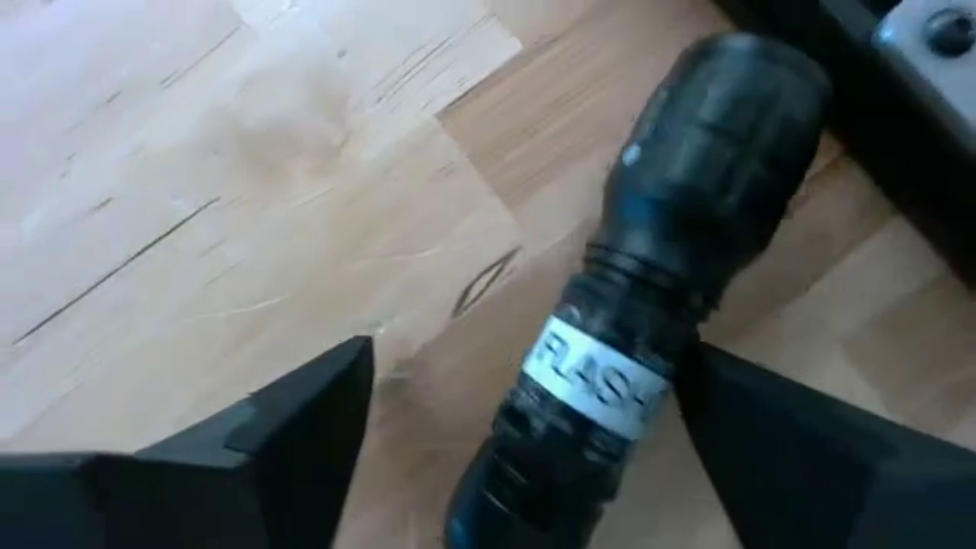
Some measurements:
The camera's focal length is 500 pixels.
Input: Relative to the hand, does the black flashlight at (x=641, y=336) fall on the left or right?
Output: right
